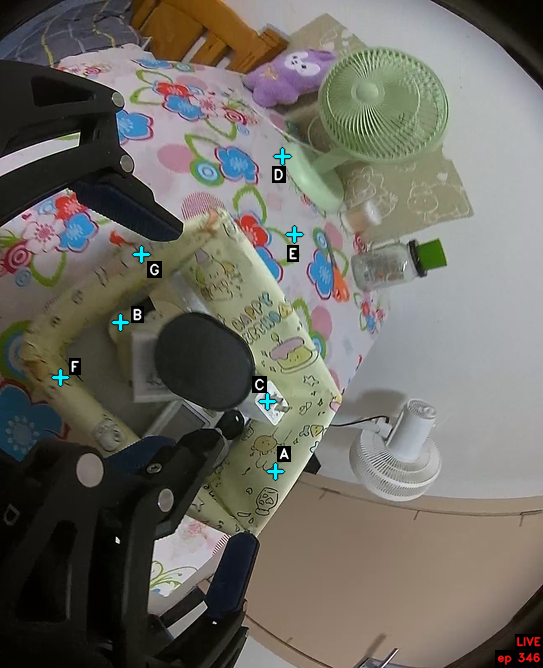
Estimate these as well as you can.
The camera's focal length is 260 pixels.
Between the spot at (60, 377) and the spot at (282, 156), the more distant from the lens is the spot at (282, 156).
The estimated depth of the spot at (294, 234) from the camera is 0.365 metres.
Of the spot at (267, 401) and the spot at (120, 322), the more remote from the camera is the spot at (267, 401).
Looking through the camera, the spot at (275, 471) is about 0.185 metres away.
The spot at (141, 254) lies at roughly 0.126 metres from the camera.
